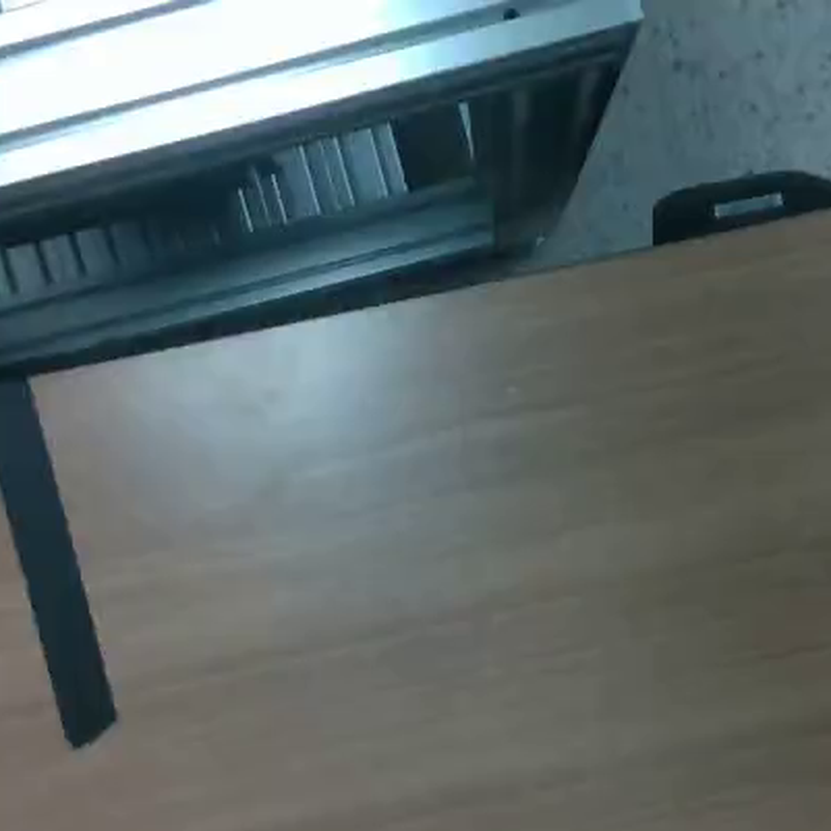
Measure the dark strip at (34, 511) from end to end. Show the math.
Actual span ≈ 15.6 cm
Endpoints: (0, 383), (95, 739)
Span in the image = √((95 − 0)² + (739 − 383)²) = 368 px
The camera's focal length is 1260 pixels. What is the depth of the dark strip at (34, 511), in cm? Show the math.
Depth = focal length × actual span / span in the image = 1260 × 15.6 / 368 = 53.4 cm
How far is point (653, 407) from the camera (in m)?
0.54
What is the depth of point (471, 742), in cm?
55.0
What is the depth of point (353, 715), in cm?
54.8
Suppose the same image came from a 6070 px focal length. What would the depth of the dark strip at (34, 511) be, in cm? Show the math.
Depth = focal length × actual span / span in the image = 6070 × 15.6 / 368 = 257.3 cm
